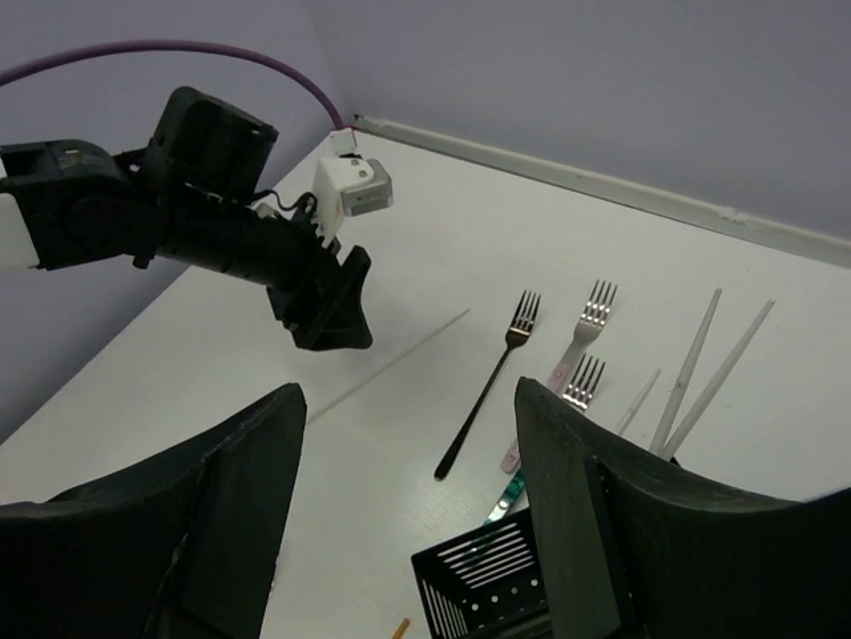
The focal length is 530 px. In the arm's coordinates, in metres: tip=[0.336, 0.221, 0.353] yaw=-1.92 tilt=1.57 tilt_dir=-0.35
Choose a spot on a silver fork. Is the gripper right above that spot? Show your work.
Silver fork: pixel (524, 318)
Where the gripper would land: (538, 620)
Gap right in the image: about 0.027 m (measured parallel to the ground, though from here the point appears left of the landing spot)
Gap up in the image: about 0.272 m
Image right, in the arm's axes = (cos(yaw), sin(yaw)) = (cos(-1.92), sin(-1.92)) = (-0.342, -0.940)
Image up, in the arm's axes = (-sin(yaw), cos(yaw)) = (0.940, -0.342)
Move = gap right * image right + gap up * image up = 0.027 * (-0.342, -0.940) + 0.272 * (0.940, -0.342) = (0.246, -0.118) m
New position = tip + move = (0.336, 0.221) + (0.246, -0.118) = (0.582, 0.103) m
Distance to move = sqrt(0.246^2 + (-0.118)^2) = 0.273 m
Lined up (within 0.02 m)? 0.273 >= 0.02, so no
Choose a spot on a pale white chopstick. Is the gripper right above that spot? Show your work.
Pale white chopstick: pixel (713, 386)
Where the gripper would land: (538, 620)
Gap right in the image: about 0.178 m
Gap up in the image: about 0.168 m
Image right, in the arm's axes = (cos(yaw), sin(yaw)) = (cos(-1.92), sin(-1.92)) = (-0.342, -0.940)
Image up, in the arm's axes = (-sin(yaw), cos(yaw)) = (0.940, -0.342)
Move = gap right * image right + gap up * image up = 0.178 * (-0.342, -0.940) + 0.168 * (0.940, -0.342) = (0.097, -0.225) m
New position = tip + move = (0.336, 0.221) + (0.097, -0.225) = (0.433, -0.004) m
Distance to move = sqrt(0.097^2 + (-0.225)^2) = 0.245 m
Lined up (within 0.02 m)? 0.245 >= 0.02, so no
